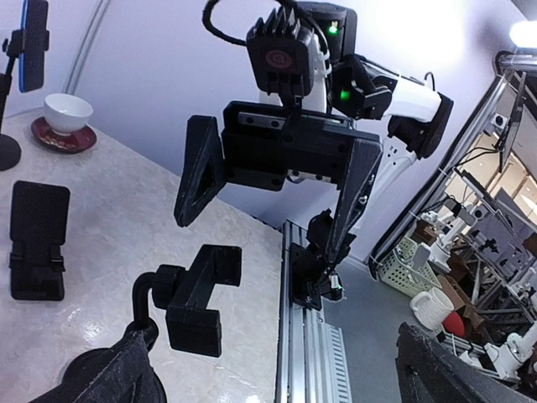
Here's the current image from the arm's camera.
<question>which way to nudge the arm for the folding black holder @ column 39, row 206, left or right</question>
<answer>left</answer>
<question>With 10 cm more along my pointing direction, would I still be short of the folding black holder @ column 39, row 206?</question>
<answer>yep</answer>
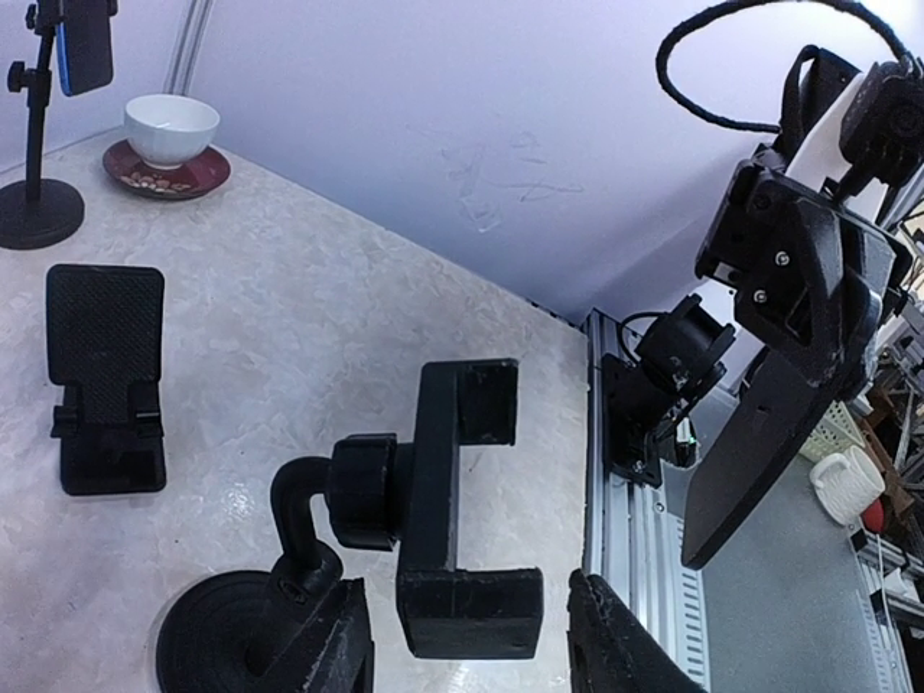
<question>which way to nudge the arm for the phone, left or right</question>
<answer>left</answer>
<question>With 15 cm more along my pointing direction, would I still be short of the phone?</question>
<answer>yep</answer>
